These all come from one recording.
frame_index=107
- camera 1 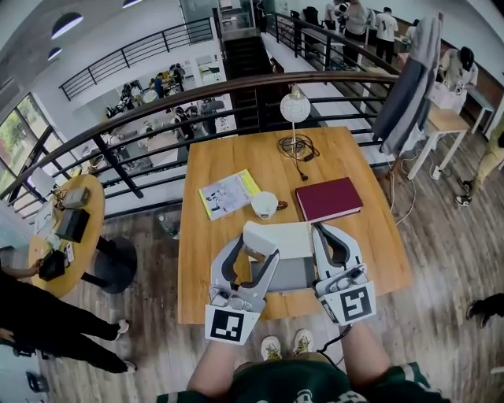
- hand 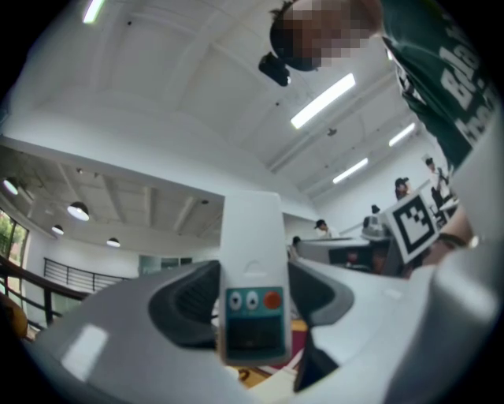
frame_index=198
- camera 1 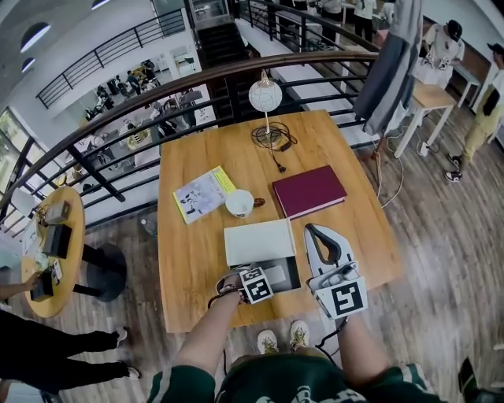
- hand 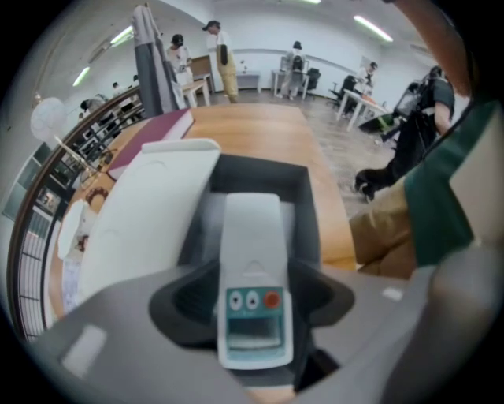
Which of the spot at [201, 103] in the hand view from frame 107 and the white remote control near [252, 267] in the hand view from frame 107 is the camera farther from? spot at [201, 103] in the hand view from frame 107
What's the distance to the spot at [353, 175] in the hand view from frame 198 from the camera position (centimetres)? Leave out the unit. 116
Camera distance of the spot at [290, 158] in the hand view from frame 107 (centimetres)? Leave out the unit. 297
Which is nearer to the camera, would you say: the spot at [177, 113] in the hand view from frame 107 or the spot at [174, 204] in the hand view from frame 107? spot at [177, 113] in the hand view from frame 107
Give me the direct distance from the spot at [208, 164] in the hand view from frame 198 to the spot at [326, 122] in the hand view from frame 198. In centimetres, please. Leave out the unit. 260
